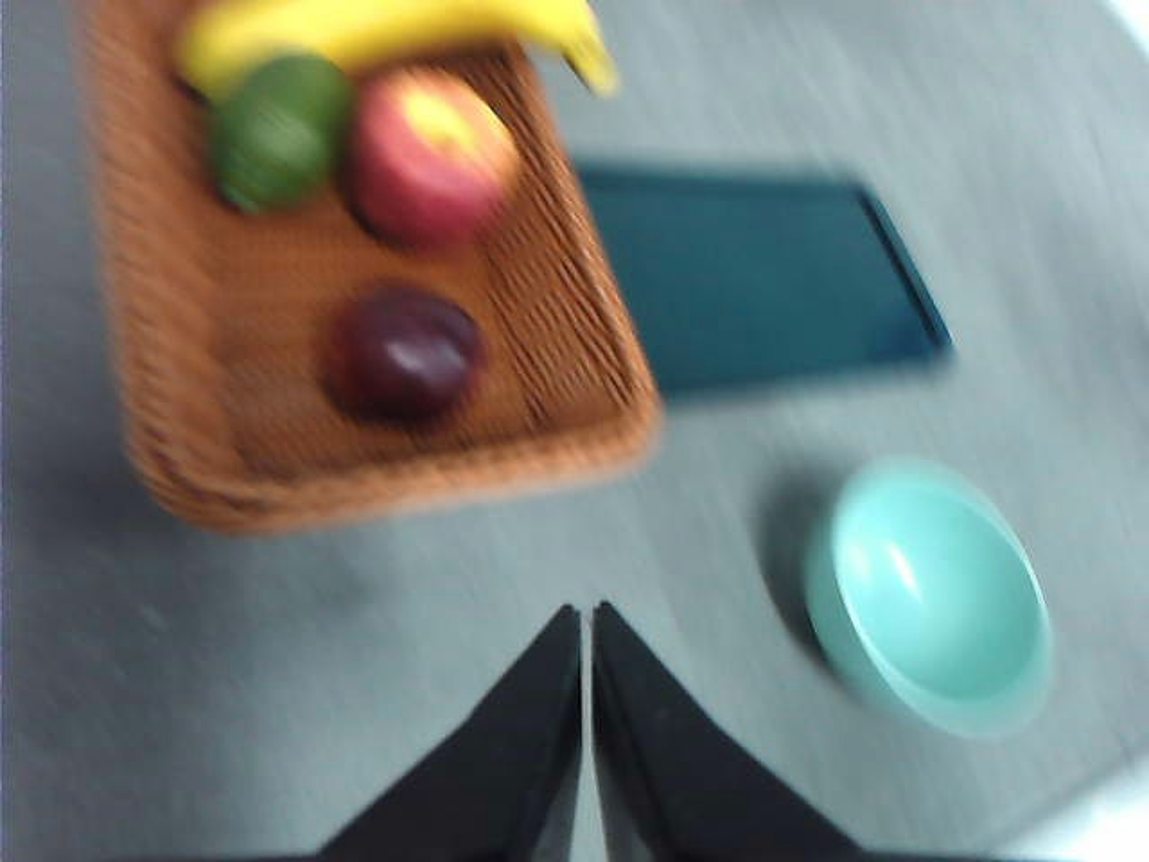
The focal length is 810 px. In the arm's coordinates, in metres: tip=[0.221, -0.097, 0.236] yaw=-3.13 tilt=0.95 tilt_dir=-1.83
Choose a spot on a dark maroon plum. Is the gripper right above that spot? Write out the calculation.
Dark maroon plum: pixel (408, 356)
Where the gripper would land: (386, 803)
Error right in the image ≈ -0.020 m (as if seen from straight overhead; perspective puts the point's pixel right of the landing spot)
Error up in the image ≈ 0.146 m
Image right, in the arm's axes = (cos(yaw), sin(yaw)) = (cos(-3.13), sin(-3.13)) = (-1.000, -0.012)
Image up, in the arm's axes = (-sin(yaw), cos(yaw)) = (0.012, -1.000)
Move = error right × image right + error up × image up = -0.020 × (-1.000, -0.012) + 0.146 × (0.012, -1.000) = (0.022, -0.146) m
Target = tip + move = (0.221, -0.097) + (0.022, -0.146) = (0.243, -0.243) m
Distance to move = √(0.022² + (-0.146)²) = 0.148 m
Lined up (within 0.02 m)? 0.148 ≥ 0.02, so no
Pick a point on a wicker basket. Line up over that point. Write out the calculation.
Wicker basket: pixel (593, 343)
Where the gripper would land: (386, 803)
Error right in the image ≈ 0.059 m
Error up in the image ≈ 0.181 m
Image right, in the arm's axes = (cos(yaw), sin(yaw)) = (cos(-3.13), sin(-3.13)) = (-1.000, -0.012)
Image up, in the arm's axes = (-sin(yaw), cos(yaw)) = (0.012, -1.000)
Move = error right × image right + error up × image up = 0.059 × (-1.000, -0.012) + 0.181 × (0.012, -1.000) = (-0.057, -0.182) m
Target = tip + move = (0.221, -0.097) + (-0.057, -0.182) = (0.164, -0.279) m
Distance to move = √((-0.057)² + (-0.182)²) = 0.191 m
Lined up already (within 0.02 m)? 0.191 ≥ 0.02, so no
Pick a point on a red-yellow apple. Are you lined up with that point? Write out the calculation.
Red-yellow apple: pixel (433, 157)
Where the gripper would land: (386, 803)
Error right in the image ≈ -0.022 m (as if seen from straight overhead; perspective puts the point's pixel right of the landing spot)
Error up in the image ≈ 0.237 m
Image right, in the arm's axes = (cos(yaw), sin(yaw)) = (cos(-3.13), sin(-3.13)) = (-1.000, -0.012)
Image up, in the arm's axes = (-sin(yaw), cos(yaw)) = (0.012, -1.000)
Move = error right × image right + error up × image up = -0.022 × (-1.000, -0.012) + 0.237 × (0.012, -1.000) = (0.025, -0.237) m
Target = tip + move = (0.221, -0.097) + (0.025, -0.237) = (0.246, -0.334) m
Distance to move = √(0.025² + (-0.237)²) = 0.238 m
Lined up (within 0.02 m)? 0.238 ≥ 0.02, so no
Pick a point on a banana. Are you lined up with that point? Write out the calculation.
Banana: pixel (386, 29)
Where the gripper would land: (386, 803)
Error right in the image ≈ -0.050 m
Error up in the image ≈ 0.321 m
Image right, in the arm's axes = (cos(yaw), sin(yaw)) = (cos(-3.13), sin(-3.13)) = (-1.000, -0.012)
Image up, in the arm's axes = (-sin(yaw), cos(yaw)) = (0.012, -1.000)
Move = error right × image right + error up × image up = -0.050 × (-1.000, -0.012) + 0.321 × (0.012, -1.000) = (0.054, -0.320) m
Target = tip + move = (0.221, -0.097) + (0.054, -0.320) = (0.275, -0.417) m
Distance to move = √(0.054² + (-0.320)²) = 0.325 m
Lined up (within 0.02 m)? 0.325 ≥ 0.02, so no
